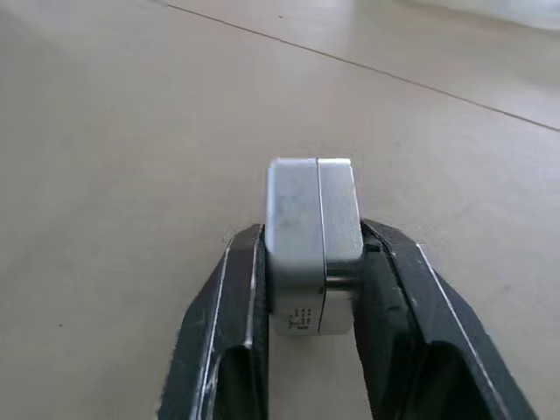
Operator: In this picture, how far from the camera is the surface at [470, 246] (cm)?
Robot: 13.4
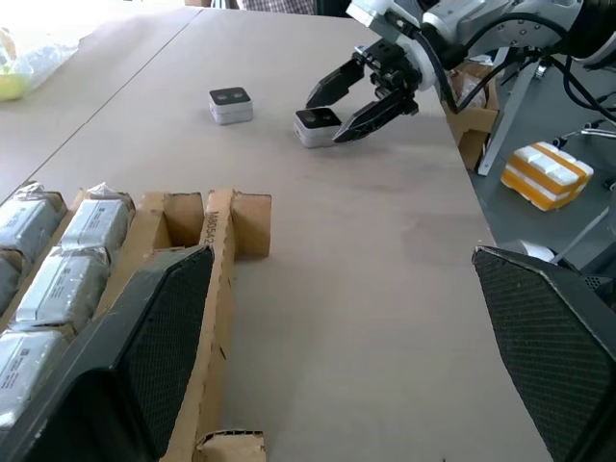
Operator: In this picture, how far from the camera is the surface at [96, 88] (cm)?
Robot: 44.5
